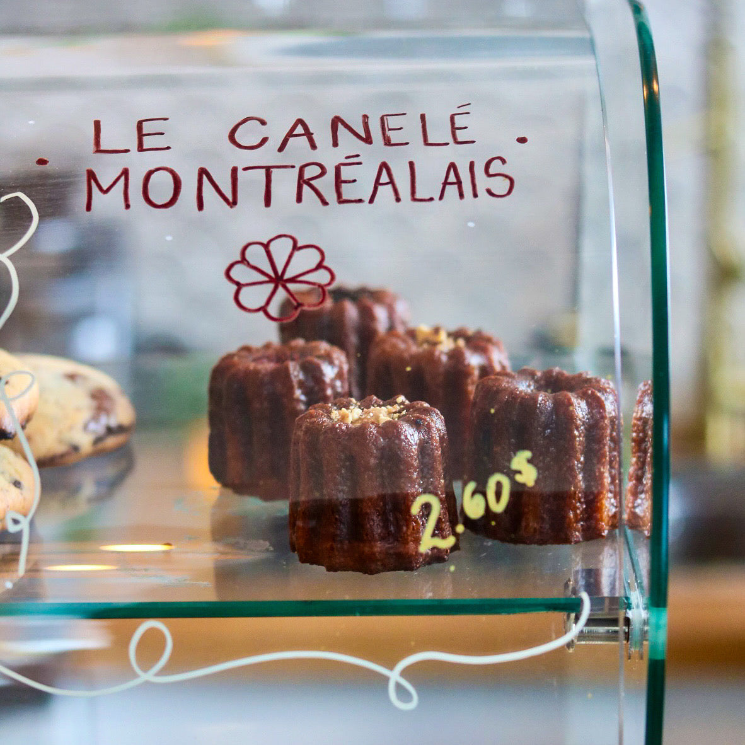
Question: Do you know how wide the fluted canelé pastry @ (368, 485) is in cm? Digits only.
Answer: 5.3

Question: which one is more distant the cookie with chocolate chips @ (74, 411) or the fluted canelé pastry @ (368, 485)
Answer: cookie with chocolate chips

